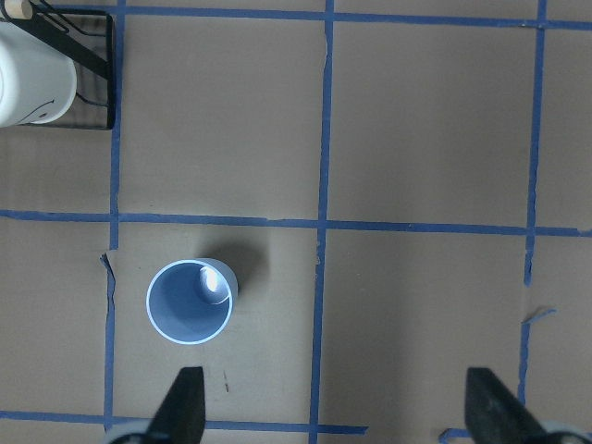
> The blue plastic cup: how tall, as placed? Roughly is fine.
approximately 4 inches
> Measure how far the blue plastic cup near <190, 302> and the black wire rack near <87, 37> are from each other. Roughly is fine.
approximately 13 inches
